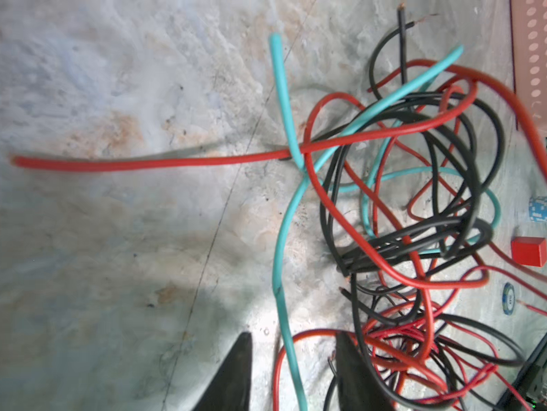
Q: Tell me which way, left or right, the TCP should go for the small red block seen at (529, 251).
A: Right.
Q: Tell me the along-axis distance from the gripper's tips to the small red block seen at (529, 251).
A: 19.2 centimetres.
